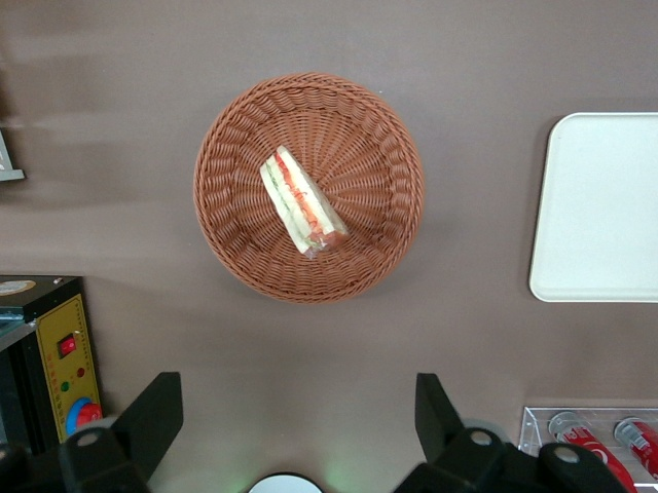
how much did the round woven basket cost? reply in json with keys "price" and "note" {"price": null, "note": "can't tell the price from the photo"}
How far is the sandwich at (299, 201) from the basket at (231, 236)? 13.5 centimetres
Would you say the basket at (231, 236) sits under 29 centimetres away from the camera? no
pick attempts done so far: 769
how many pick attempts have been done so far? 769 pick attempts have been done so far.
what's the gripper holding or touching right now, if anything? the gripper isn't holding or touching anything.
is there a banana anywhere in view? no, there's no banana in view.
